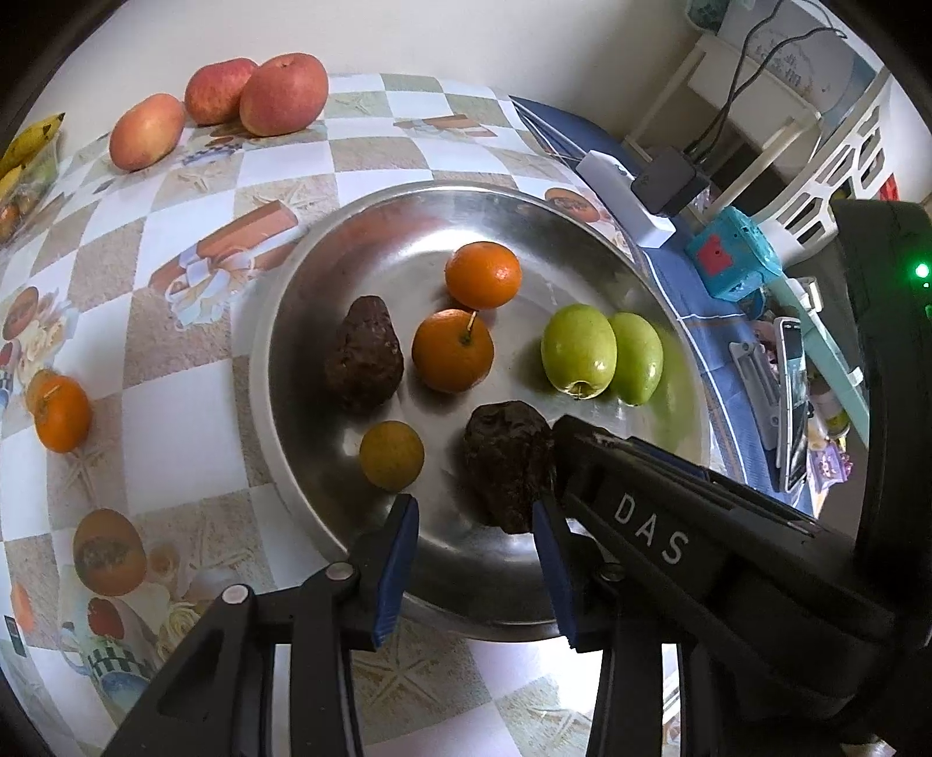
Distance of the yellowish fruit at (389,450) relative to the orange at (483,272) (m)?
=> About 0.095 meters.
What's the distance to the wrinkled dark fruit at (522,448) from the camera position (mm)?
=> Roughly 131 millimeters from the viewpoint.
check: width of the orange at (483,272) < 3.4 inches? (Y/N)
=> Y
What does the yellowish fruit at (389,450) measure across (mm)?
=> Probably around 25 millimeters.
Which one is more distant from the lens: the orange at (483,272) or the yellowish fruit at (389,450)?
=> I think the orange.
